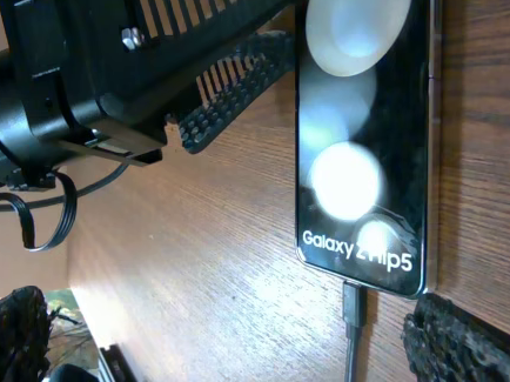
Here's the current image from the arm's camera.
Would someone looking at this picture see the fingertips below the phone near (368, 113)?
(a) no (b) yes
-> b
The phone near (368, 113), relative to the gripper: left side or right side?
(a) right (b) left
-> a
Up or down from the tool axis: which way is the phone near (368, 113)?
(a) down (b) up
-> b
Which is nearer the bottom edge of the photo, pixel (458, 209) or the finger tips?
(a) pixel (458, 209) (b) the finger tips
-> b
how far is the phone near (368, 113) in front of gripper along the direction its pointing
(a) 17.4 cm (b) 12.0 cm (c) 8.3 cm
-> c
